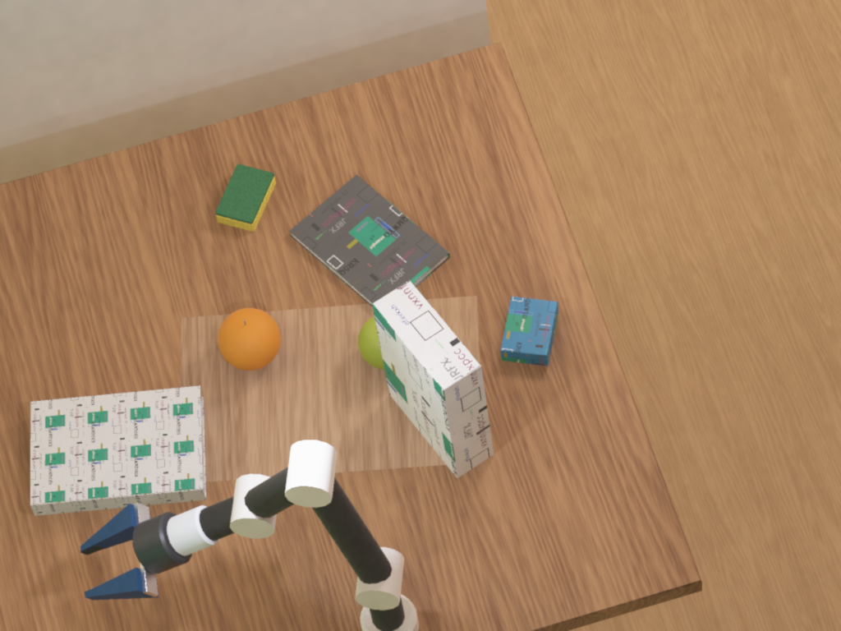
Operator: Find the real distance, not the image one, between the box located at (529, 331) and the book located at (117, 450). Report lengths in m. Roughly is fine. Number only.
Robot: 0.6
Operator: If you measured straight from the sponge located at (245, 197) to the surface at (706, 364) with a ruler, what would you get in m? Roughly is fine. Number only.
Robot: 1.1
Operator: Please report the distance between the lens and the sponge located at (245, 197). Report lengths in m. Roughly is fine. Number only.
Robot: 4.5
